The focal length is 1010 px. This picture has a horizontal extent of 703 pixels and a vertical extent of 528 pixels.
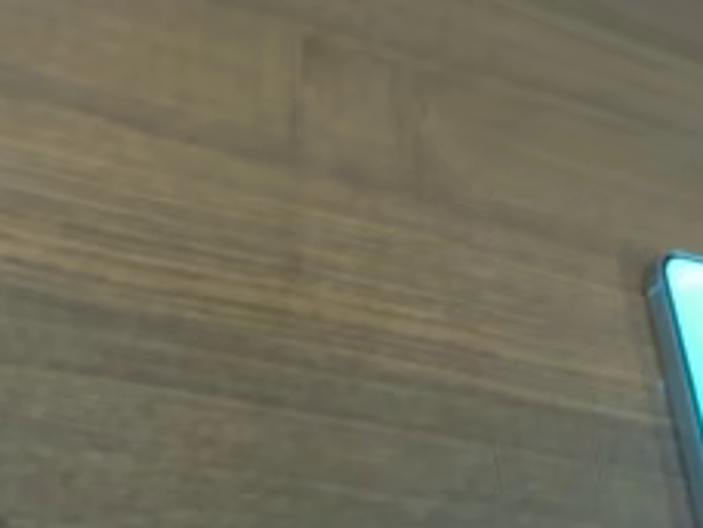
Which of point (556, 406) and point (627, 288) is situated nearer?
point (556, 406)

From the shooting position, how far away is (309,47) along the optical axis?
279 mm

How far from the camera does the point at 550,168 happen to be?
294mm

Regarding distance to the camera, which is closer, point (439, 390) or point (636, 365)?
point (439, 390)

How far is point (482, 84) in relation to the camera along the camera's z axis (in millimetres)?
304

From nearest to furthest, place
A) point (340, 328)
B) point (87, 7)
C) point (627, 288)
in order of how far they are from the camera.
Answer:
point (340, 328) < point (87, 7) < point (627, 288)

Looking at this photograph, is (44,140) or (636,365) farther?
(636,365)

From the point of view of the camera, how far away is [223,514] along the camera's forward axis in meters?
0.190

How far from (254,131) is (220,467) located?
3.65 inches

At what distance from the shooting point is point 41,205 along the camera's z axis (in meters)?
0.212

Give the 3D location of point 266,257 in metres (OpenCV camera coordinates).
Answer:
(-0.020, -0.001, 0.230)

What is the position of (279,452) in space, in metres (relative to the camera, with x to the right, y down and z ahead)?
(-0.015, 0.039, 0.203)

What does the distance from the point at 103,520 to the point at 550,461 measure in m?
0.107

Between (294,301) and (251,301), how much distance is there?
0.011m

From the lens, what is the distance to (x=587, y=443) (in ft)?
0.793

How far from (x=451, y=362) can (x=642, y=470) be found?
55mm

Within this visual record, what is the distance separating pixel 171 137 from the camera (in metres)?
0.239

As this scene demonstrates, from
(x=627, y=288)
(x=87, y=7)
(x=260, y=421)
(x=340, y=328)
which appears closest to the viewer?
(x=260, y=421)

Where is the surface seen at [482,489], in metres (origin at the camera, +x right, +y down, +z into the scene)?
(0.029, 0.050, 0.220)

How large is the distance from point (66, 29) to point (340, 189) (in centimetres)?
7.7

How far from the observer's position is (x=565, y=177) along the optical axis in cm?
29.6

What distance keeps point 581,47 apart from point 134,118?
16.5cm

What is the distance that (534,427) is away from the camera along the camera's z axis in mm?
237
